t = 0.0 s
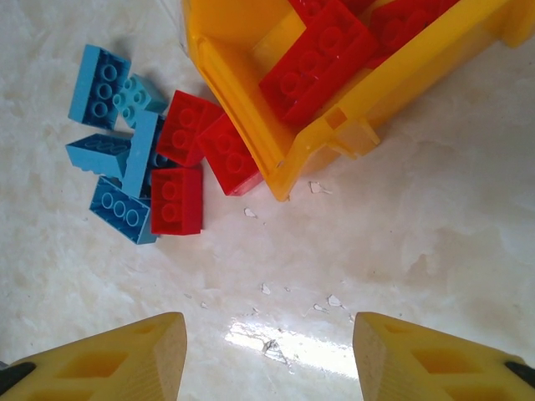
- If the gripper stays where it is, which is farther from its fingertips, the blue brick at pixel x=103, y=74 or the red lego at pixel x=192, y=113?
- the blue brick
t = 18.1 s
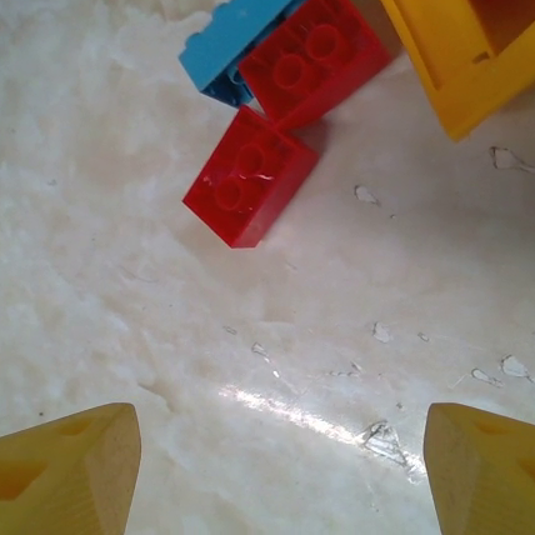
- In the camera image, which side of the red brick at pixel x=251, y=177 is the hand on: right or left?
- right
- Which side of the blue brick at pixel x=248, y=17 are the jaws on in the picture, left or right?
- right
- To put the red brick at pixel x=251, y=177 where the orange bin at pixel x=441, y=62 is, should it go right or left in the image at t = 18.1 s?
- right
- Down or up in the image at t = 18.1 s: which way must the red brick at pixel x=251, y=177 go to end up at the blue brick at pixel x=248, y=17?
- up
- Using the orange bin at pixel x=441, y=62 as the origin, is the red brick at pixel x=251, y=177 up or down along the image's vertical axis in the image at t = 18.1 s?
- down
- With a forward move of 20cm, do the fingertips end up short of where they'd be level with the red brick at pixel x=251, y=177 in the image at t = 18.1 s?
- no
